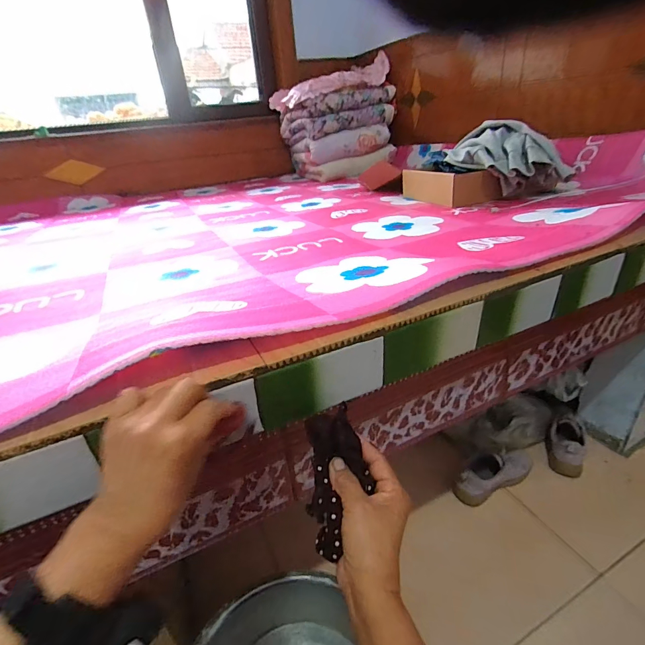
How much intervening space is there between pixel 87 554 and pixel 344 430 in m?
0.22

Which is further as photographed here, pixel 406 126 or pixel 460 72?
pixel 406 126

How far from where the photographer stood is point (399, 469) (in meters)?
1.02

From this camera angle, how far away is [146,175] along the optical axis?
183.3 centimetres

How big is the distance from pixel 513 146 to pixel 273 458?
39.03 inches

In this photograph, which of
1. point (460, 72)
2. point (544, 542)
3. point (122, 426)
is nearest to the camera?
point (122, 426)

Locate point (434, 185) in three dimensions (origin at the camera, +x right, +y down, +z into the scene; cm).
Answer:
(32.9, -40.2, 108.9)

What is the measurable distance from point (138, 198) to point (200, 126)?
0.50 meters

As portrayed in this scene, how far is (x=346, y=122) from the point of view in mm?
1768

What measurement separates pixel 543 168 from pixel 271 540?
1.12 meters

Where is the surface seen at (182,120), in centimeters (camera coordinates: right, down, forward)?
(-72.8, -105.1, 193.2)

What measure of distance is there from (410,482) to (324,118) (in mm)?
1562

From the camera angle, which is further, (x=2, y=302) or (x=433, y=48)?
(x=433, y=48)

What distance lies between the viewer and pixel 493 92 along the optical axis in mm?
1484

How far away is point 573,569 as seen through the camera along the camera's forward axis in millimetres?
806

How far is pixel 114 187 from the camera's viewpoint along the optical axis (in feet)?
5.83

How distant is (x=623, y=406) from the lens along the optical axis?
3.292 ft

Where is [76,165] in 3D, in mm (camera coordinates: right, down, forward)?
(-1103, -705, 1667)

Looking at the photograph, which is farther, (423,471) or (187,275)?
(423,471)

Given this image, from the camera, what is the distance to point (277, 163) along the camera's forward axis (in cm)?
209.9

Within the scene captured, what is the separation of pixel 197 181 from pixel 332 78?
854 millimetres

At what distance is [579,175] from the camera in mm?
1109

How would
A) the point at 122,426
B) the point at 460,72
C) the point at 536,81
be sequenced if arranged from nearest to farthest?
the point at 122,426, the point at 536,81, the point at 460,72
